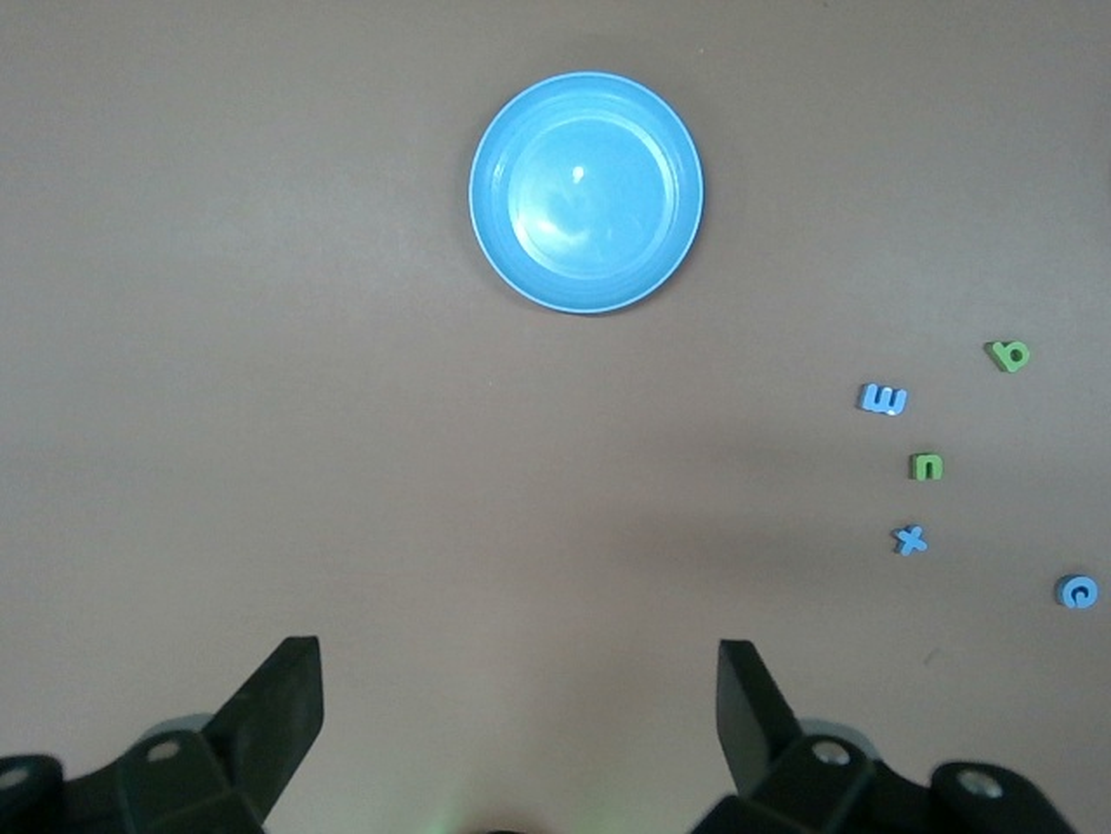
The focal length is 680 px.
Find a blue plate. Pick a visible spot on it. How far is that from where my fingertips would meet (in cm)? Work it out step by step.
Where the fingertips would meet: pixel (518, 679), depth ≈ 16.4 cm
Blue plate: pixel (587, 172), depth ≈ 58.6 cm
Ahead = object depth - fingertip depth = 58.6 - 16.4 = 42.2 cm
Right of the fingertips ≈ 3.4 cm
Down from the fingertips ≈ -28.2 cm
Distance = √(ahead² + right² + down²) = √(42.2² + 3.4² + (-28.2)²) = 50.9 cm
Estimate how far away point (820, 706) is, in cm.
65.7
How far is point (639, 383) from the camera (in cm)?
61.7
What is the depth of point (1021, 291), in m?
0.596
